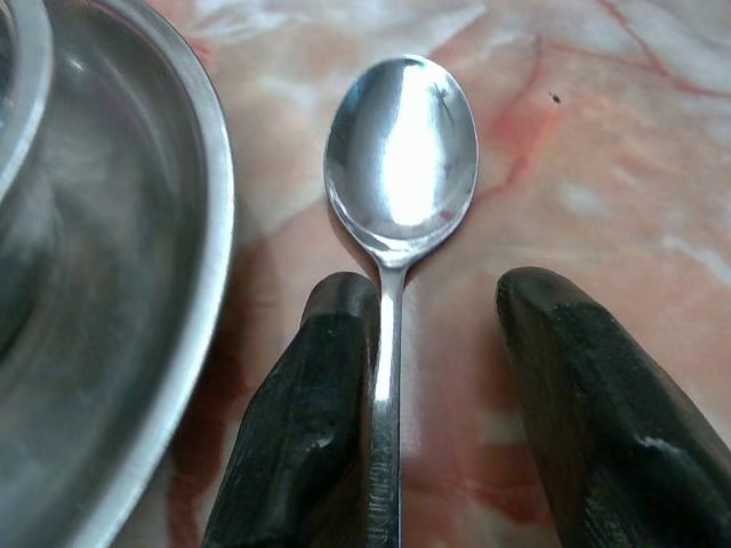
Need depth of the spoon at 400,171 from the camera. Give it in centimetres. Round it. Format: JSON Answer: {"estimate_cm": 12}
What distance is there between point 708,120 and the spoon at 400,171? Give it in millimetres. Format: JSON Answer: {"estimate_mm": 98}
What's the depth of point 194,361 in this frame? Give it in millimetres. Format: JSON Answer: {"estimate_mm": 74}
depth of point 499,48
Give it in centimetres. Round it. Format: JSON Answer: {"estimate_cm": 16}
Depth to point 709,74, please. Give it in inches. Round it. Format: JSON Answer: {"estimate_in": 6}
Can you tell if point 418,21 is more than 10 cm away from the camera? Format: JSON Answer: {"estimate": true}
